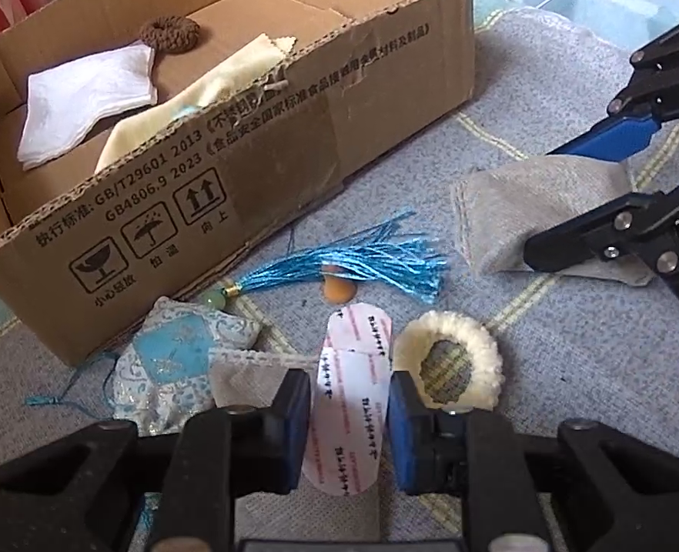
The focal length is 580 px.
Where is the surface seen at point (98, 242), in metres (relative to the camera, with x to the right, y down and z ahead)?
(-0.088, -0.011, 0.197)

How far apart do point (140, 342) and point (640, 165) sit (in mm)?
250

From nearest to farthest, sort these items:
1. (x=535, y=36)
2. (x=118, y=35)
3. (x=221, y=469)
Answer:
1. (x=221, y=469)
2. (x=535, y=36)
3. (x=118, y=35)

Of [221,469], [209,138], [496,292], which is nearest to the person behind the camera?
[221,469]

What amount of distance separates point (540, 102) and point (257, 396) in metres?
0.227

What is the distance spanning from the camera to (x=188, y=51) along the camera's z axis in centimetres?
36.1

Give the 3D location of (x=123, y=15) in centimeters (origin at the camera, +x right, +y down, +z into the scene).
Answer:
(-16.1, -19.1, 37.2)

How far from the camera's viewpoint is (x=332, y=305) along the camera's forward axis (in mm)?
235

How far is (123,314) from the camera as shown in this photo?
0.226 m

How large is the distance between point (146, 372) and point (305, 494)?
7.5cm

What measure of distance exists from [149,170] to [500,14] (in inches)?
11.06

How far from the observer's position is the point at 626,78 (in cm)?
30.0

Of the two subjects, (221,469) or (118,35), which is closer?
(221,469)

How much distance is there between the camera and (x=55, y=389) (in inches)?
8.80

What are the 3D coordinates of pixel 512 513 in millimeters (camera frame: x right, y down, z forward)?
(22, 31, 68)

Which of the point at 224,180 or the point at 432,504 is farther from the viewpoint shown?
the point at 224,180

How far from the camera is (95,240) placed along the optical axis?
0.643 feet

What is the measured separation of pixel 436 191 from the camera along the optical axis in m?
0.268

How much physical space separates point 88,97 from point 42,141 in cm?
3.9

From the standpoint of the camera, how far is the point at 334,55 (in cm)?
21.8

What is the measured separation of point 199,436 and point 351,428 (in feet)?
0.191

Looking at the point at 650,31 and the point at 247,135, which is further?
the point at 650,31

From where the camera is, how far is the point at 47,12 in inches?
13.19
